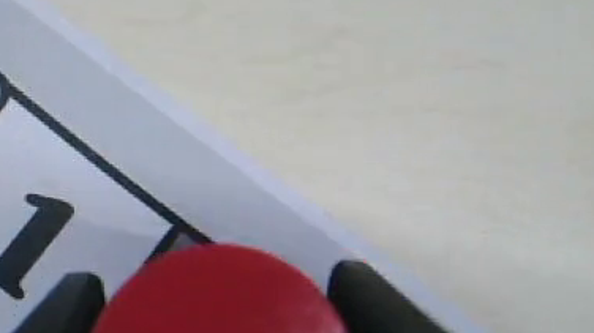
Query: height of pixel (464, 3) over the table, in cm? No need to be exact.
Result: 0
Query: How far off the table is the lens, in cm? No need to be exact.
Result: 17
